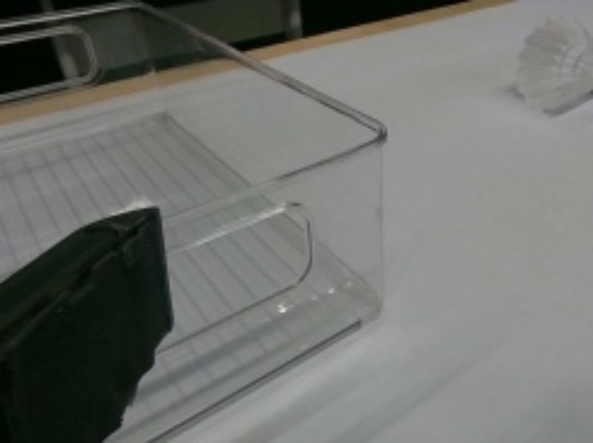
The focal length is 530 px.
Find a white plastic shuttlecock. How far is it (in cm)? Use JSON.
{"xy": [567, 71], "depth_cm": 36.4}
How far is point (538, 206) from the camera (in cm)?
27.1
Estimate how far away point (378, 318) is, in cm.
20.7
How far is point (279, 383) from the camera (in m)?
0.18
